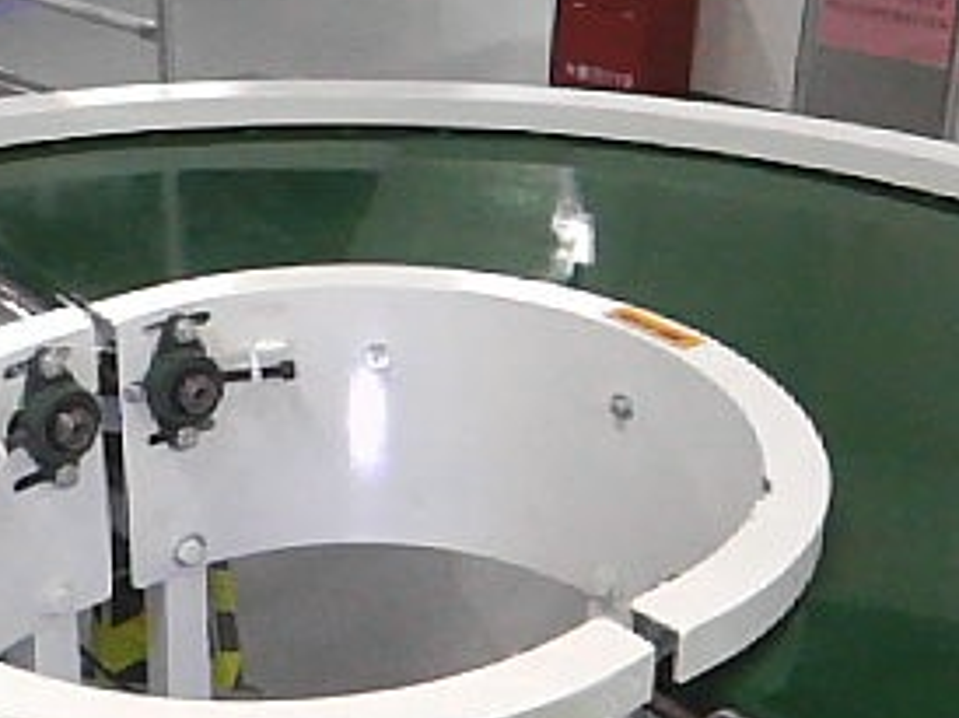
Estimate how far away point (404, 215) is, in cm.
155.5
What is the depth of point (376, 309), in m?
1.33
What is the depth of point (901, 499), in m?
1.10
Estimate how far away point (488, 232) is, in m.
1.55
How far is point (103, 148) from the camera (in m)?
1.77
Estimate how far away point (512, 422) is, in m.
1.33
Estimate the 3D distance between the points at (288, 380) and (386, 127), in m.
0.54
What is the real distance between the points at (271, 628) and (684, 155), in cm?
89.3
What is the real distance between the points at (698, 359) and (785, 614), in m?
0.30
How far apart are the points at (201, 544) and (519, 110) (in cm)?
66.4
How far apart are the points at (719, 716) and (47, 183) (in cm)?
107.1
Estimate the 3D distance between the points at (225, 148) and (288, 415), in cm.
53.3
